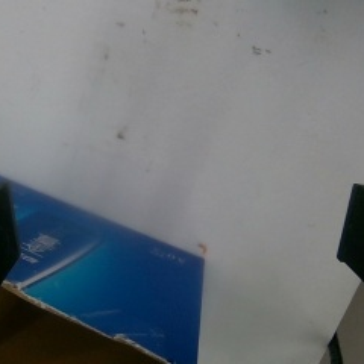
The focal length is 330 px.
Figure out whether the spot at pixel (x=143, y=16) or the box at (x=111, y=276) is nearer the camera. box at (x=111, y=276)
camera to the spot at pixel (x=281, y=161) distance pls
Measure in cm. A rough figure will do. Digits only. 31
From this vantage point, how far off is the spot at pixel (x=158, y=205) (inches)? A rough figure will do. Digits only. 13
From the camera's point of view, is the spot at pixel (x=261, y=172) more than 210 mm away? Yes
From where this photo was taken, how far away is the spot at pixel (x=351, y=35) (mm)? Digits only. 288
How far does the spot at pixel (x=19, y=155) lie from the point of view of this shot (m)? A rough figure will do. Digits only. 0.33
